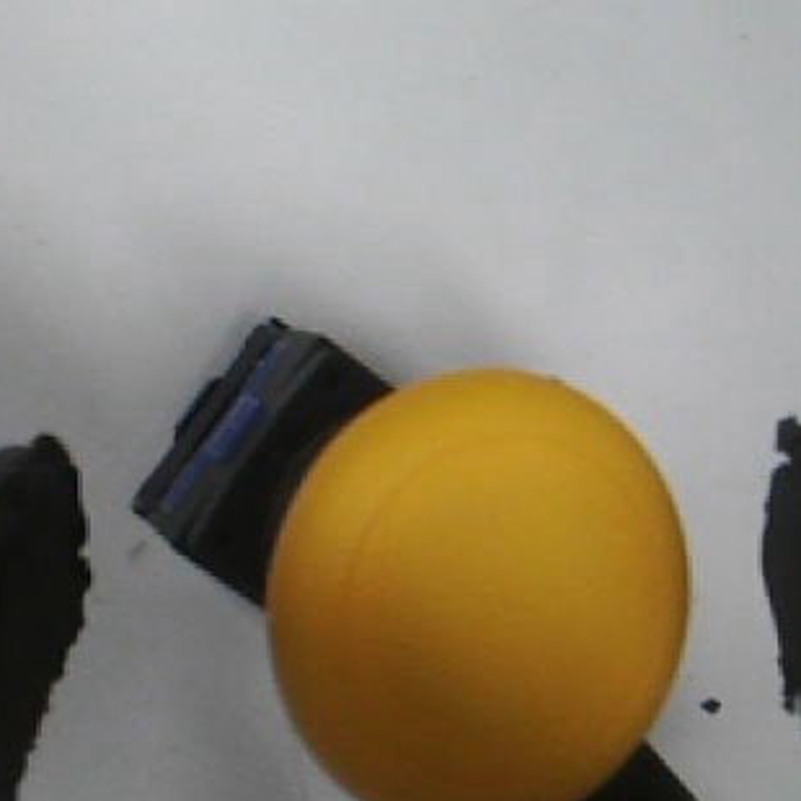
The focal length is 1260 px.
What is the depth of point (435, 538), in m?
0.11
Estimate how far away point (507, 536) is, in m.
0.11
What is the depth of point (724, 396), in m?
0.21
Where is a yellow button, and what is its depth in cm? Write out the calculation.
Location: (476, 592)
Endpoints: (277, 669), (684, 534)
Apparent span = √((684 − 277)² + (669 − 534)²) = 429 px
Actual span ≈ 3.9 cm
Distance = focal length × actual span ÷ apparent span = 1260 × 3.9 ÷ 429 = 11.5 cm
